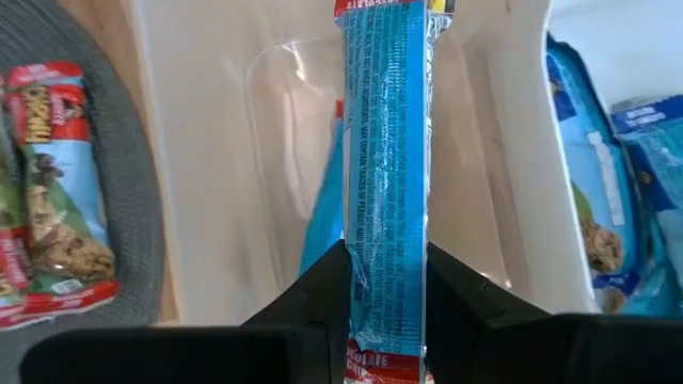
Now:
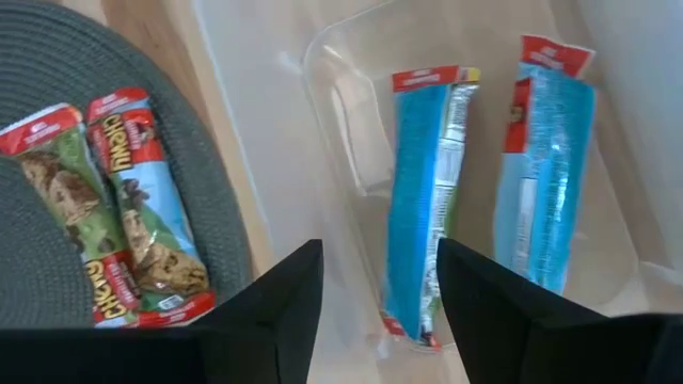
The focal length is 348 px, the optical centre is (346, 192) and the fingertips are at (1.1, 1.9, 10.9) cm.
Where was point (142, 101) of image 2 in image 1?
[74, 78]
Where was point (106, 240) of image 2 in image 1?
[3, 213]
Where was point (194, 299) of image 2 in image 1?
[95, 286]
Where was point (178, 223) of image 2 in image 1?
[92, 206]
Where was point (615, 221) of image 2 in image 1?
[494, 258]
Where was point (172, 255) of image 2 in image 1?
[78, 238]
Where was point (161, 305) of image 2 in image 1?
[55, 288]
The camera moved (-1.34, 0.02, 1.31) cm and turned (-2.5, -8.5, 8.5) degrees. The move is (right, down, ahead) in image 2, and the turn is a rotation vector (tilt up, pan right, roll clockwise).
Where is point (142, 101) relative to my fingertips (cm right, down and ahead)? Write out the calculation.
Match in image 1: (74, 78)
Lens distortion: small
Corrected for the turn = (74, 78) rotated by (2.5, 8.5, -8.5) degrees = (133, 108)
Disparity in x = 133 − 142 = -9 px, too small to triangulate
Depth ≈ 18.6 cm
Right of the camera ≈ -11.1 cm
Down from the camera ≈ -4.9 cm
Offset = (right, down, depth) − fingertips = (-11.1, -4.9, 18.6) − (1.1, 1.9, 10.9) = (-12.2, -6.8, 7.7) cm
Between the fingers? no
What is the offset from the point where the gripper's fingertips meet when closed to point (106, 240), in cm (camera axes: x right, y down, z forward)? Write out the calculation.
Match in image 1: (3, 213)
Lens distortion: small
Corrected for the turn = (3, 213) rotated by (2.5, 8.5, -8.5) degrees = (98, 237)
Disparity in x = 98 − 106 = -8 px, too small to triangulate
Depth ≈ 17.6 cm
Right of the camera ≈ -12.4 cm
Down from the camera ≈ 2.5 cm
Offset = (right, down, depth) − fingertips = (-12.4, 2.5, 17.6) − (1.1, 1.9, 10.9) = (-13.5, 0.6, 6.7) cm
Between the fingers? no
